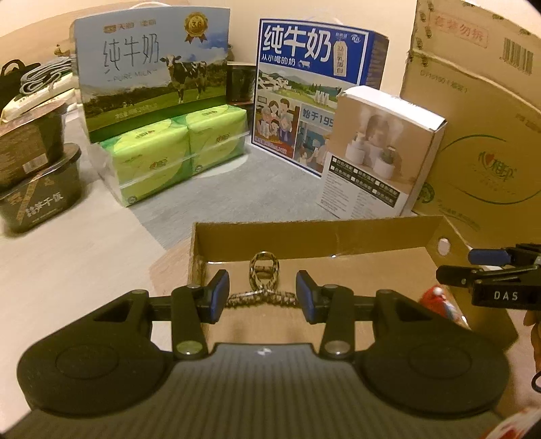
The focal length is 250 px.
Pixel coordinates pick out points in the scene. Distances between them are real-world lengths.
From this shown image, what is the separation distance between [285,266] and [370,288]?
107 millimetres

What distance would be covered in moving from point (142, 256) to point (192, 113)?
0.871 ft

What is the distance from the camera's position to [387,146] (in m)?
0.267

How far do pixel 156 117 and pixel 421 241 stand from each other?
0.462 metres

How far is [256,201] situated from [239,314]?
7.52 inches

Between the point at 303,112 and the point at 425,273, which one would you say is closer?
the point at 425,273

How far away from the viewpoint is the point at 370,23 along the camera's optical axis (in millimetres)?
691

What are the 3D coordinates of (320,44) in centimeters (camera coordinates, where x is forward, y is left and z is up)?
(32.8, -9.1, 27.0)

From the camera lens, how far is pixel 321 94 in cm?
37.6

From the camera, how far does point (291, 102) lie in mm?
423

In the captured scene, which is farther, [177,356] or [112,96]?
[112,96]

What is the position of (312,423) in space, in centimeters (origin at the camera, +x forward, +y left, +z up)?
(3.6, -0.9, -4.1)

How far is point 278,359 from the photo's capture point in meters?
0.056

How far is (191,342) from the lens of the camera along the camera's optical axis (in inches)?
2.46

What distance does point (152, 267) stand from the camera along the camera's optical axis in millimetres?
273

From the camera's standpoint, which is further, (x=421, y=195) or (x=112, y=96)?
(x=421, y=195)

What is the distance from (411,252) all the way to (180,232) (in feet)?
1.074

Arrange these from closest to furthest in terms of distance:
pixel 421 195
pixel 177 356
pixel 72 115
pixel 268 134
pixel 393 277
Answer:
pixel 177 356 < pixel 393 277 < pixel 421 195 < pixel 268 134 < pixel 72 115

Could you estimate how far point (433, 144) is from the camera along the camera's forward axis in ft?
0.805

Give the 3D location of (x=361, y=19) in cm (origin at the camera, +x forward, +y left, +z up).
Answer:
(70.3, -37.8, 75.2)

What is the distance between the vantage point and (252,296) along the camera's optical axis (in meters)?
0.249

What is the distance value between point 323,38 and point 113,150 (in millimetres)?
356

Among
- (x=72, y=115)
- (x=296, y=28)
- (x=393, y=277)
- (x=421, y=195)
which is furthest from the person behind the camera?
(x=72, y=115)
